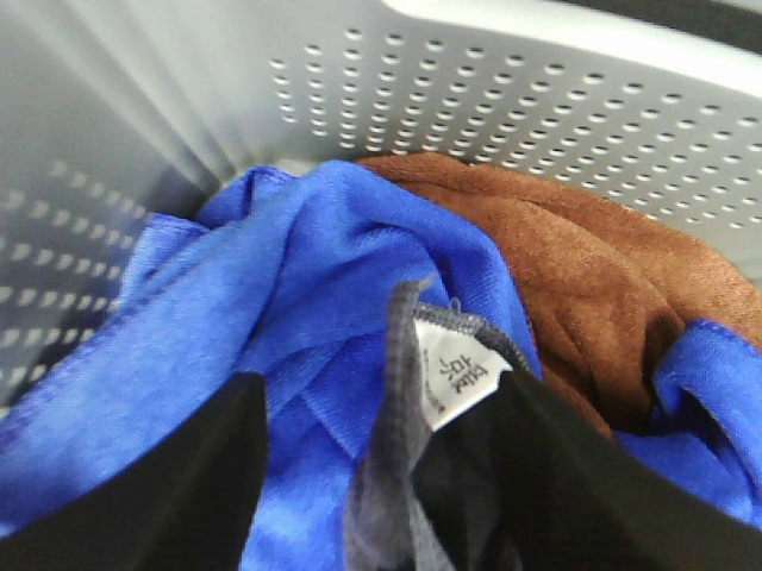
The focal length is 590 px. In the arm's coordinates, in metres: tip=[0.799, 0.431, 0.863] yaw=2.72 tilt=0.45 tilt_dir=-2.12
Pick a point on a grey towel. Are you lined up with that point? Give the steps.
Grey towel: at (380, 453)
Where the gripper would land: (373, 403)
Error right in the picture ≈ 0.003 m
Error up in the picture ≈ -0.011 m
Picture right, in the arm's axes = (cos(yaw), sin(yaw)) = (cos(2.72), sin(2.72)) = (-0.912, 0.409)
Picture up, in the arm's axes = (-sin(yaw), cos(yaw)) = (-0.409, -0.912)
Move = error right × picture right + error up × picture up = 0.003 × (-0.912, 0.409) + (-0.011) × (-0.409, -0.912) = (0.002, 0.011) m
New position = tip + move = (0.799, 0.431) + (0.002, 0.011) = (0.801, 0.442) m
Distance to move = √(0.002² + 0.011²) = 0.011 m
Lined up (within 0.02 m)? 0.011 < 0.02, so yes
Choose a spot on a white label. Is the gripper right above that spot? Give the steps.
White label: at (456, 374)
Where the gripper would land: (373, 403)
Error right in the picture ≈ 0.023 m
Error up in the picture ≈ 0.006 m
Picture right, in the arm's axes = (cos(yaw), sin(yaw)) = (cos(2.72), sin(2.72)) = (-0.912, 0.409)
Picture up, in the arm's axes = (-sin(yaw), cos(yaw)) = (-0.409, -0.912)
Move = error right × picture right + error up × picture up = 0.023 × (-0.912, 0.409) + 0.006 × (-0.409, -0.912) = (-0.023, 0.004) m
New position = tip + move = (0.799, 0.431) + (-0.023, 0.004) = (0.776, 0.435) m
Distance to move = √((-0.023)² + 0.004²) = 0.023 m
Lined up (within 0.02 m)? 0.023 ≥ 0.02, so no
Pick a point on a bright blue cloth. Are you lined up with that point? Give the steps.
Bright blue cloth: at (273, 297)
Where the gripper would land: (373, 403)
Error right in the picture ≈ -0.026 m
Error up in the picture ≈ 0.024 m
Picture right, in the arm's axes = (cos(yaw), sin(yaw)) = (cos(2.72), sin(2.72)) = (-0.912, 0.409)
Picture up, in the arm's axes = (-sin(yaw), cos(yaw)) = (-0.409, -0.912)
Move = error right × picture right + error up × picture up = -0.026 × (-0.912, 0.409) + 0.024 × (-0.409, -0.912) = (0.014, -0.033) m
New position = tip + move = (0.799, 0.431) + (0.014, -0.033) = (0.813, 0.398) m
Distance to move = √(0.014² + (-0.033)²) = 0.036 m
Lined up (within 0.02 m)? 0.036 ≥ 0.02, so no
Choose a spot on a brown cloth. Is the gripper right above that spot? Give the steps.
Brown cloth: at (570, 263)
Where the gripper would land: (373, 403)
Error right in the picture ≈ 0.080 m
Error up in the picture ≈ 0.040 m
Picture right, in the arm's axes = (cos(yaw), sin(yaw)) = (cos(2.72), sin(2.72)) = (-0.912, 0.409)
Picture up, in the arm's axes = (-sin(yaw), cos(yaw)) = (-0.409, -0.912)
Move = error right × picture right + error up × picture up = 0.080 × (-0.912, 0.409) + 0.040 × (-0.409, -0.912) = (-0.089, -0.004) m
New position = tip + move = (0.799, 0.431) + (-0.089, -0.004) = (0.710, 0.427) m
Distance to move = √((-0.089)² + (-0.004)²) = 0.089 m
Lined up (within 0.02 m)? 0.089 ≥ 0.02, so no
